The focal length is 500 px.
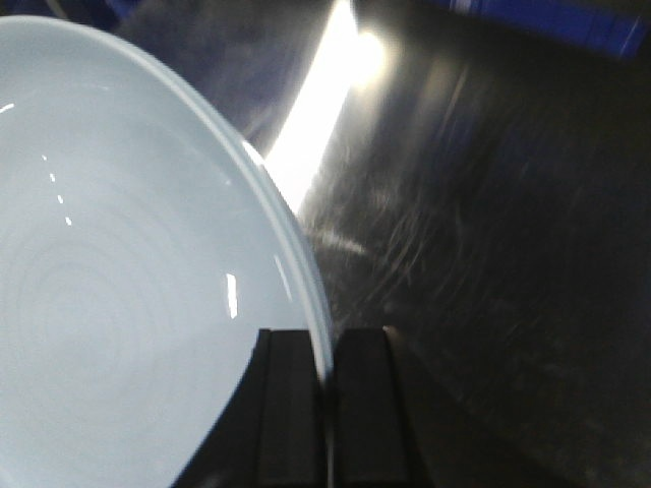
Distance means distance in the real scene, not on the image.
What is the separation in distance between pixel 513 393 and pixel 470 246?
102 millimetres

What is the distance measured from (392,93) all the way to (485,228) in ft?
0.534

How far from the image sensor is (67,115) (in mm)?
162

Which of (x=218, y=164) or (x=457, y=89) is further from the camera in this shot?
(x=457, y=89)

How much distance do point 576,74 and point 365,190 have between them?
0.199m

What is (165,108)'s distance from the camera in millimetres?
132

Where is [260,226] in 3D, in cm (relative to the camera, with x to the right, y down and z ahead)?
(-1.7, -0.1, 13.2)

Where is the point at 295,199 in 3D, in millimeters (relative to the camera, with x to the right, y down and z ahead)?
(-24, -23, 410)

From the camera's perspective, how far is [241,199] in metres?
0.137

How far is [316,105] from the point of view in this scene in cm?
46.3

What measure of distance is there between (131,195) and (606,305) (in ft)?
0.965

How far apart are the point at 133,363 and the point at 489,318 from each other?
0.233 meters

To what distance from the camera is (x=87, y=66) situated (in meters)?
0.133

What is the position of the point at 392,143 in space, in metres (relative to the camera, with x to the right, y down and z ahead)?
(0.057, -0.071, 0.424)

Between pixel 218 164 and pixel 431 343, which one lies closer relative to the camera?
pixel 218 164

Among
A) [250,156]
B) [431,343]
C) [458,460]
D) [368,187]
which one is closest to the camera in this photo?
[458,460]

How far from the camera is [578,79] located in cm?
41.4

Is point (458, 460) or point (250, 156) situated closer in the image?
point (458, 460)

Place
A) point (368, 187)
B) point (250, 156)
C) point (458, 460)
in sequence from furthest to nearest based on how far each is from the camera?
1. point (368, 187)
2. point (250, 156)
3. point (458, 460)

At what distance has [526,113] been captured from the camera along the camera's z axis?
40.6cm

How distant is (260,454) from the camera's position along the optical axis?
75 mm

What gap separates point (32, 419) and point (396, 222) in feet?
0.878

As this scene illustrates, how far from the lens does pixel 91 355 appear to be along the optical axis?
178 millimetres
